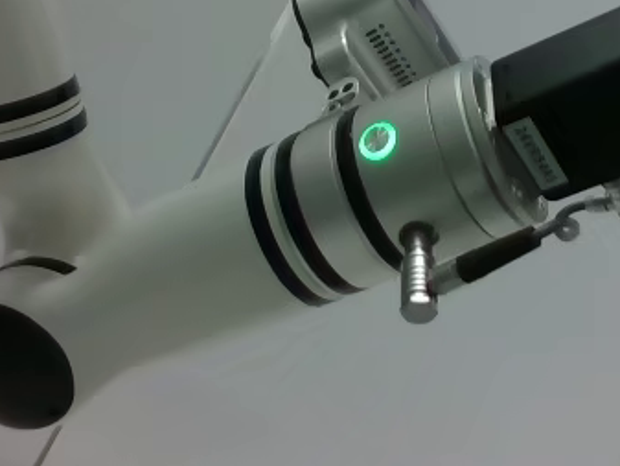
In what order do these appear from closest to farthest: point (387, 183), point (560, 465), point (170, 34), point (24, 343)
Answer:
point (387, 183)
point (24, 343)
point (170, 34)
point (560, 465)

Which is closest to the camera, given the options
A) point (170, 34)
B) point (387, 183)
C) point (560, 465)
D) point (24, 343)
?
point (387, 183)

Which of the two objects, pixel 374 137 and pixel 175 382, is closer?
pixel 374 137

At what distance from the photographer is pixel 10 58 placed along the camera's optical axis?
1.051 ft

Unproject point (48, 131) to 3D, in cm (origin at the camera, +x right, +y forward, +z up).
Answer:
(-7.5, 33.1, 3.0)

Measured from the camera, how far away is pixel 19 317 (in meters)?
0.34

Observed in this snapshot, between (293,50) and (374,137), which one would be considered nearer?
(374,137)

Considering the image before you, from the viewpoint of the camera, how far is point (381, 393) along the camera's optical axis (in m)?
0.74

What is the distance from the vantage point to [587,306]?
0.80 meters

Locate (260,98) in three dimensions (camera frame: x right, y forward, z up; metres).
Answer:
(-0.031, 0.695, 0.084)

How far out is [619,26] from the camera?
0.28 meters

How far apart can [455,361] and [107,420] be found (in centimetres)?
23.4

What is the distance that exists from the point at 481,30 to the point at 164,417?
325 millimetres

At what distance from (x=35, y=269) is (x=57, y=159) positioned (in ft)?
0.12

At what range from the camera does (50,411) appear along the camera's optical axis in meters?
0.35

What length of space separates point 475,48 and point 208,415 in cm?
29.7

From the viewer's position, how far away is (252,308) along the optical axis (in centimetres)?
31.7

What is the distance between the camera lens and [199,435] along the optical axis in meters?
0.70

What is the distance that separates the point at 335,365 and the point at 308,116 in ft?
0.54

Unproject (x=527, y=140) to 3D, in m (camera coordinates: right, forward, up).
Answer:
(0.056, 0.282, 0.024)

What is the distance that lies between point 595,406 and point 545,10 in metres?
0.29

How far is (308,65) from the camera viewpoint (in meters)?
0.70

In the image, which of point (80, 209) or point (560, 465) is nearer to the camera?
point (80, 209)
